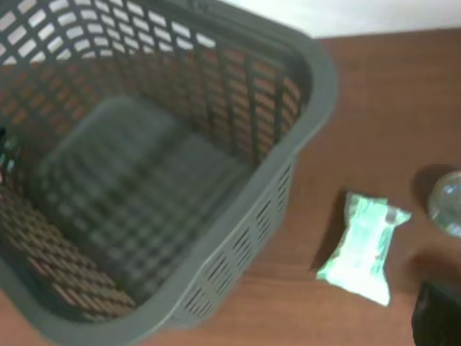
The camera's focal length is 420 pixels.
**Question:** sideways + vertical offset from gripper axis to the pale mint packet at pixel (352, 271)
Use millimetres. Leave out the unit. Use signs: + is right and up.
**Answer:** (173, -264)

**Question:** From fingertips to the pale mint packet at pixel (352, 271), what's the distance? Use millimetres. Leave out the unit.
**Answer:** 446

